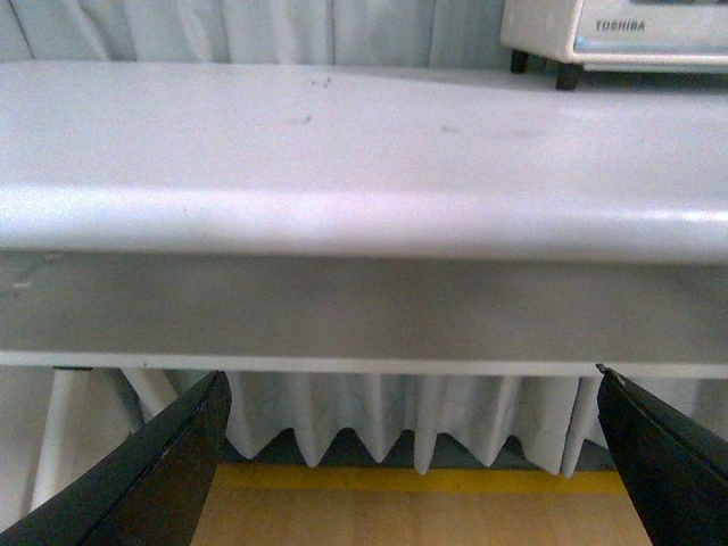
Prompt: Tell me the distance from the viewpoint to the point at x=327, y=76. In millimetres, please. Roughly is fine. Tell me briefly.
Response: Roughly 492 millimeters.

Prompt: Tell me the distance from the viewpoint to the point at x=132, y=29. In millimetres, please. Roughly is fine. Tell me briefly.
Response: Roughly 532 millimeters.

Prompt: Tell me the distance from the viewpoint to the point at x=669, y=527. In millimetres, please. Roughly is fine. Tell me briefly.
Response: Roughly 78 millimeters.

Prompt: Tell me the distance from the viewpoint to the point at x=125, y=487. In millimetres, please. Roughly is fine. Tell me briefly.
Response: Roughly 66 millimeters.

